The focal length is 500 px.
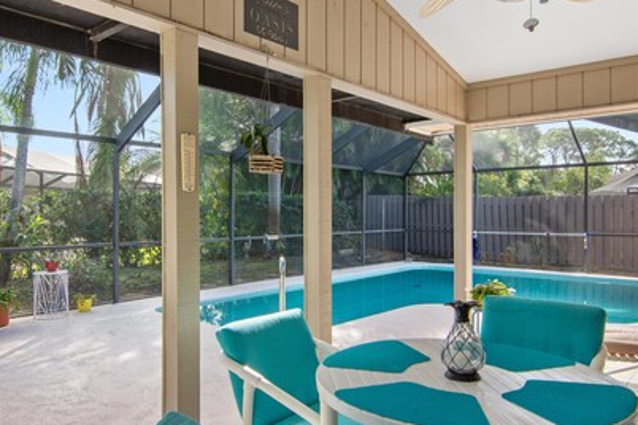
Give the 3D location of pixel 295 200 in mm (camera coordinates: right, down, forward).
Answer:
(-435, -224, 9064)

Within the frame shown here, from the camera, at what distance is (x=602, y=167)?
1041 cm

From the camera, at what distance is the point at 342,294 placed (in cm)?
854

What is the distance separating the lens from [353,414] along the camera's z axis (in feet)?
4.94

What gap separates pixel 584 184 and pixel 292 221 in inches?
232

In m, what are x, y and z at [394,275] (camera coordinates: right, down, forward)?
(1.49, 1.25, 10.35)

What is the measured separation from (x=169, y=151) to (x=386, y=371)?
1376mm

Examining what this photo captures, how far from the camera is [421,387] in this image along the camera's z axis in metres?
1.69

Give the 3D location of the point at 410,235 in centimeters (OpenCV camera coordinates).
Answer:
(213, 53, 1219)

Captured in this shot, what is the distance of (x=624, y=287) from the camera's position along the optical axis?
9.01 meters

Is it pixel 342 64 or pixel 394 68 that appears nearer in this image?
pixel 342 64

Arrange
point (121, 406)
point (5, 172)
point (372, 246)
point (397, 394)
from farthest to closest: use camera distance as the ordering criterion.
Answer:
point (372, 246)
point (5, 172)
point (121, 406)
point (397, 394)

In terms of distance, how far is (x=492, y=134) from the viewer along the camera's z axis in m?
10.7

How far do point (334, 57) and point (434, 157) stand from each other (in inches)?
338

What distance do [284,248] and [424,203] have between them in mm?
4448

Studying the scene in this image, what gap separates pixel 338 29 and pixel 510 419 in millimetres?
2688

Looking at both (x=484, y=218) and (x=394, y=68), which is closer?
(x=394, y=68)

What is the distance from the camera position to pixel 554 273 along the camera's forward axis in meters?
10.3

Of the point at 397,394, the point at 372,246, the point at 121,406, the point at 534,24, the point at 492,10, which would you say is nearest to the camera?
the point at 397,394

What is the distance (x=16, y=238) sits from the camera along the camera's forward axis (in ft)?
20.2

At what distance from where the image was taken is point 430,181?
1196cm

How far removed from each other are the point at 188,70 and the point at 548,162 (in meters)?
9.83

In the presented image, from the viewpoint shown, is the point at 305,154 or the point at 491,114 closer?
the point at 305,154
